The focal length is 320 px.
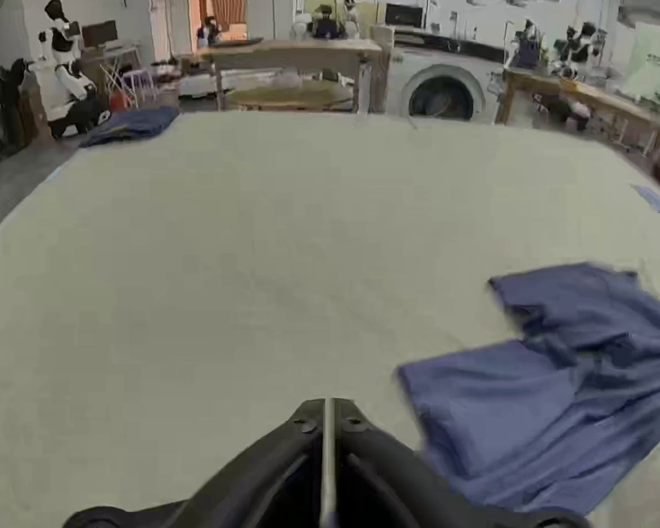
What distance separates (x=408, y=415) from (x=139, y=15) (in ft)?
21.476

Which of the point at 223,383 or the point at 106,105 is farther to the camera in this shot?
the point at 106,105

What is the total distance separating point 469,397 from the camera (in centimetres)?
29.3

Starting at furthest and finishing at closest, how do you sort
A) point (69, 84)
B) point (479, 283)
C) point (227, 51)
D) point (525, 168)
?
point (69, 84), point (227, 51), point (525, 168), point (479, 283)

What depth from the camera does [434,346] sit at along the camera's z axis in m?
0.342

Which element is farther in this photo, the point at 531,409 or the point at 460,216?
the point at 460,216

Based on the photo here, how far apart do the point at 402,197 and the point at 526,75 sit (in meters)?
1.432

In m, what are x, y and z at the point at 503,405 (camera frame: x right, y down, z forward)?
(0.178, 0.145, 0.281)

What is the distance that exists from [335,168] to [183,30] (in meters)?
6.372

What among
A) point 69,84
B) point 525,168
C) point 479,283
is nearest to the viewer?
point 479,283

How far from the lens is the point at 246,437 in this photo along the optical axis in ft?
0.846

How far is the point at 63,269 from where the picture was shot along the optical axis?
1.249 feet

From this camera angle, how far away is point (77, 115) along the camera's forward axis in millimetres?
2438

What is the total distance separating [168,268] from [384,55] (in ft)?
4.744

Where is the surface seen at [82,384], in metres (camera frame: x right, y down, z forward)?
(-0.264, 0.131, 0.265)

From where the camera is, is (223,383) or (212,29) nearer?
(223,383)

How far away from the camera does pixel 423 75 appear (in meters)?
1.340

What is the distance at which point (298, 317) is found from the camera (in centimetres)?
36.2

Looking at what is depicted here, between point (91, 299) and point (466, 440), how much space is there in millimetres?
463

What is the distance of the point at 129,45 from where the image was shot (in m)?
3.958

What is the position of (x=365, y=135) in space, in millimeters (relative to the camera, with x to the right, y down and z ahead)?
(94, -338, 807)

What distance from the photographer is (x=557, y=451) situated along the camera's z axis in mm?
235

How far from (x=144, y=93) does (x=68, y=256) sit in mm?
4353
